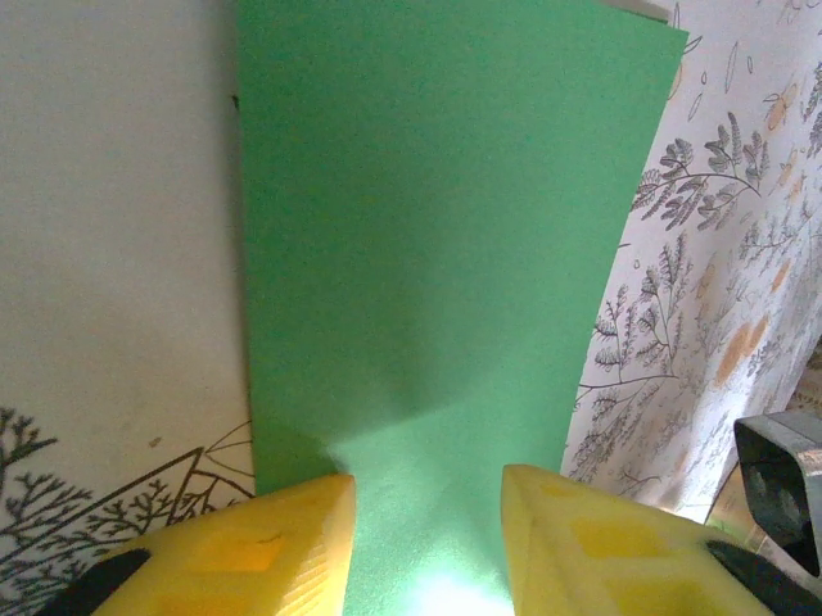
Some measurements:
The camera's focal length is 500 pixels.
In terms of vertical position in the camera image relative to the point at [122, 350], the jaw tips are further down.
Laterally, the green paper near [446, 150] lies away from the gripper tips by 0.3 cm to the right.
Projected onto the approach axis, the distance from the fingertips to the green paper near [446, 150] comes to 1.2 cm.
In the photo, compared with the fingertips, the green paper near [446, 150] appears higher.
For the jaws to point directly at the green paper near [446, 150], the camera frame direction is up.
